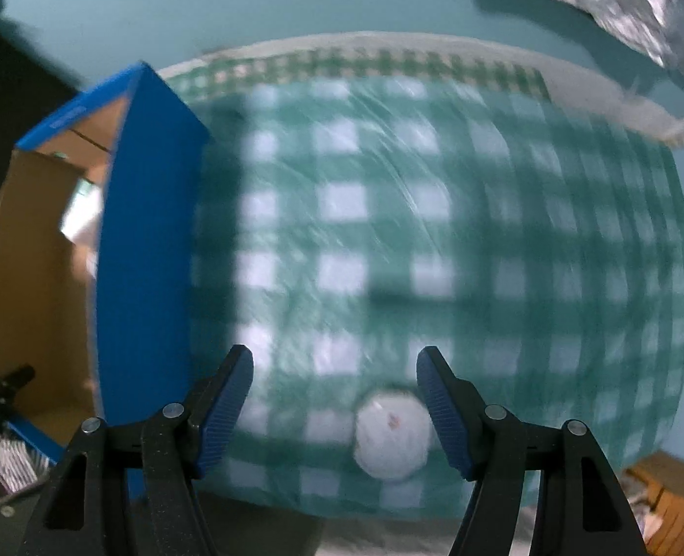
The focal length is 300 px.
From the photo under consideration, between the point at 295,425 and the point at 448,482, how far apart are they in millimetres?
137

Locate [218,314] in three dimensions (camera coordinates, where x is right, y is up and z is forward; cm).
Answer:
(-10.0, -3.0, 22.9)

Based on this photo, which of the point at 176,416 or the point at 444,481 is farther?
the point at 444,481

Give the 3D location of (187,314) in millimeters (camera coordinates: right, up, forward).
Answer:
(-128, -31, 226)

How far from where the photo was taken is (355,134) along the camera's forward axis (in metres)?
0.232

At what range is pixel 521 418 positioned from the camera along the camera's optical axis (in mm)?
197

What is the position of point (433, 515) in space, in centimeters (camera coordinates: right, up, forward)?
(8.1, -20.6, 19.3)

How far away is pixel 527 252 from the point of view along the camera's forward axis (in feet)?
0.689

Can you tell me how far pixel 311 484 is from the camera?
8.14 inches

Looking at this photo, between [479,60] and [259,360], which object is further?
[479,60]

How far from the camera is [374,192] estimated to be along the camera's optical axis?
22.7cm

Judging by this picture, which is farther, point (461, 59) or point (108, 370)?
point (461, 59)

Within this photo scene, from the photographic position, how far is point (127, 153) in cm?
14.4

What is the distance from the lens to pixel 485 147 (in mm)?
220

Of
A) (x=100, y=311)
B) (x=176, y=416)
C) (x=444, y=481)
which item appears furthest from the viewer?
(x=444, y=481)

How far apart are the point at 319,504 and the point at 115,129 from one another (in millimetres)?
391

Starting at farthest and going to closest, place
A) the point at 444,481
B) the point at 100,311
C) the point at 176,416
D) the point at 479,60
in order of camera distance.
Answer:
the point at 479,60 > the point at 444,481 > the point at 100,311 > the point at 176,416

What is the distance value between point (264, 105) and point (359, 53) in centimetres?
52.1

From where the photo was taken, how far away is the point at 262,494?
20.8 centimetres

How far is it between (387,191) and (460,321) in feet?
0.371

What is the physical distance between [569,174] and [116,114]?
1.363 ft

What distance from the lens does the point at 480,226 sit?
0.216 meters

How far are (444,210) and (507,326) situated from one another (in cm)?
10.2
